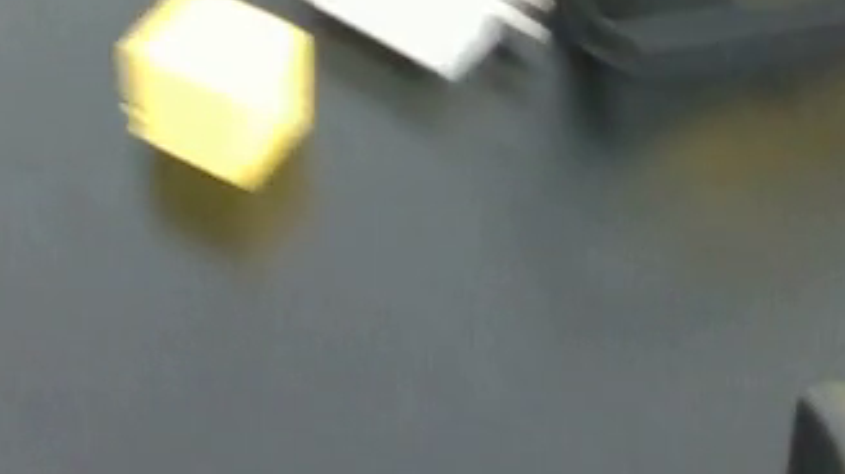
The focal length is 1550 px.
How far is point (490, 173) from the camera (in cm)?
46.3
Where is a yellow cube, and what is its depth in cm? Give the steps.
Pixel: (215, 70)
Opposite edges: (180, 157), (251, 5)
Apparent span = √((251 − 180)² + (157 − 5)²) = 168 px
Real span ≈ 5.0 cm
Depth = focal length × real span / apparent span = 1550 × 5.0 / 168 = 46.1 cm
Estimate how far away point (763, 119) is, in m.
0.481
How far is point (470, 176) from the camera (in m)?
0.462
